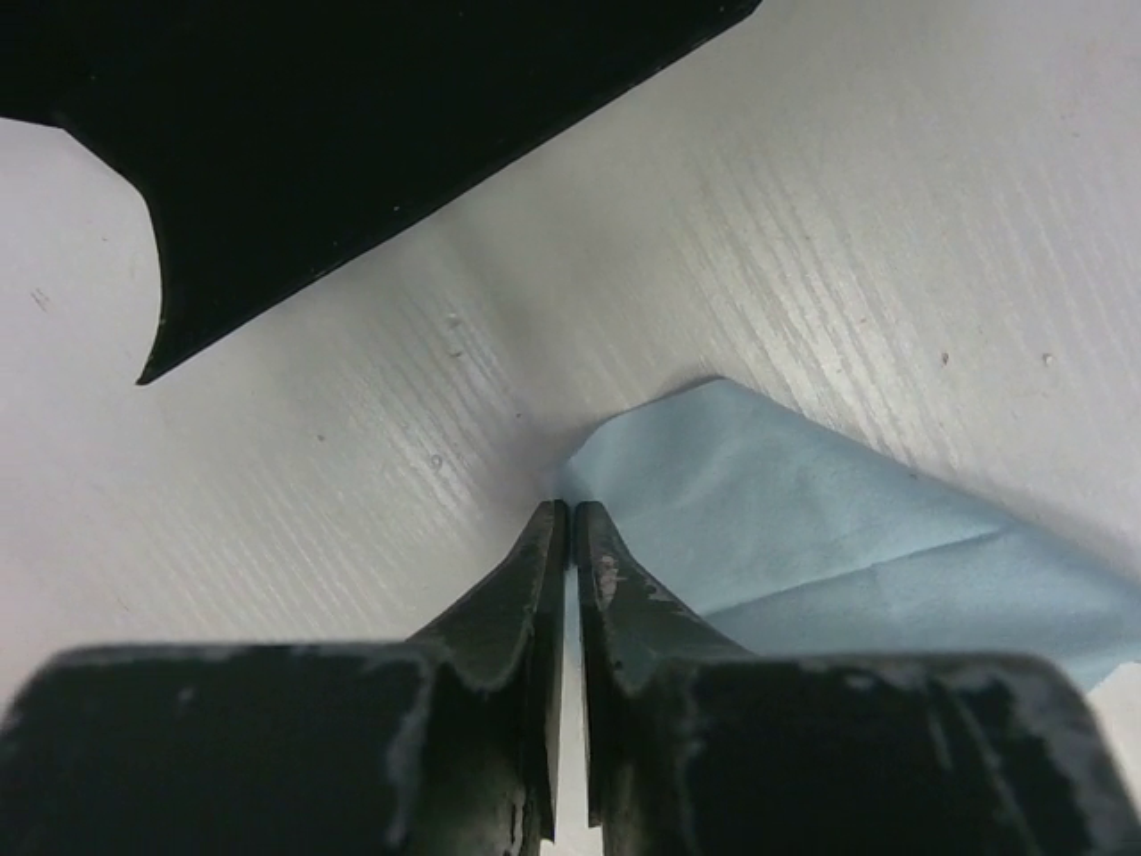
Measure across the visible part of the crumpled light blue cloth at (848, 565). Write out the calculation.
Actual size ≈ 12.9 cm
Endpoints: (586, 442), (1098, 682)
Size in the image = √((1098 - 586)² + (682 - 442)²) = 565 px
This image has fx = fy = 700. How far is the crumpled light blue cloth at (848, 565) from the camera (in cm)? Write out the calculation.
Distance = focal length · actual size / size in the image = 700 · 12.9 / 565 = 16.0 cm
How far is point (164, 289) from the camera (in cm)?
12.4
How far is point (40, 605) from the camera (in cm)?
15.6
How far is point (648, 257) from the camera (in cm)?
13.7
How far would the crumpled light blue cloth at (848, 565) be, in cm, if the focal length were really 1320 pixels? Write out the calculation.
Distance = focal length · actual size / size in the image = 1320 · 12.9 / 565 = 30.1 cm
